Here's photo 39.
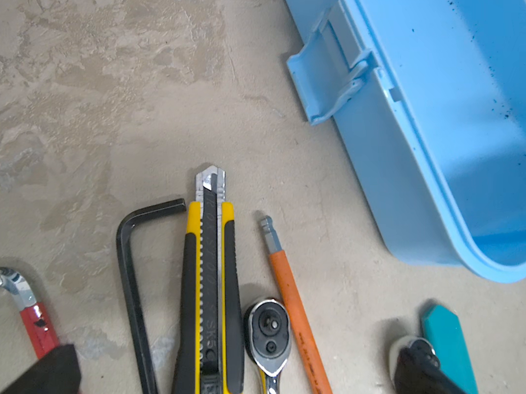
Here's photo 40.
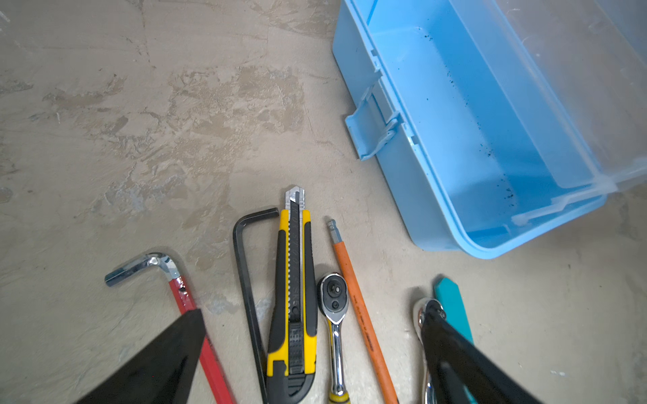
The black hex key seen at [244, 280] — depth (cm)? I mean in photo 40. 19.3
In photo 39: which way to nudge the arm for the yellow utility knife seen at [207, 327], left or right left
